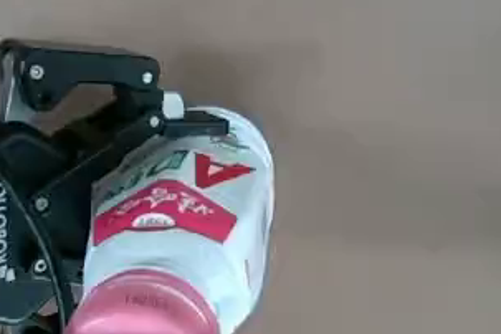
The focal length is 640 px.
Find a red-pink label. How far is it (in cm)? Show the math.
Position in the image: (167, 205)
Endpoints: (99, 214), (226, 210)
Size in the image = √((226 − 99)² + (214 − 210)²) = 127 px
True size ≈ 4.3 cm
Distance = focal length × true size / size in the image = 640 × 4.3 / 127 = 21.7 cm
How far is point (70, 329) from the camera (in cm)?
16.9
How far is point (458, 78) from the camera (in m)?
0.324
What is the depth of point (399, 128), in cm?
33.3
